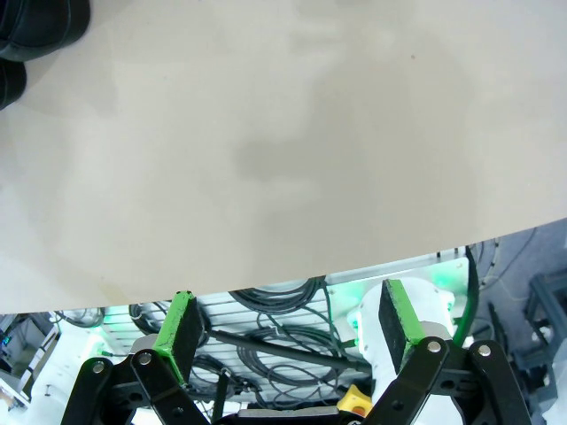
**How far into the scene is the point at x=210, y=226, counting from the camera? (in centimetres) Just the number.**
30.6

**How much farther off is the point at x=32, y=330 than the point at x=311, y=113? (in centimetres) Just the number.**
187.0

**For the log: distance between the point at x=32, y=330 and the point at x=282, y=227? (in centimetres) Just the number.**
304.5

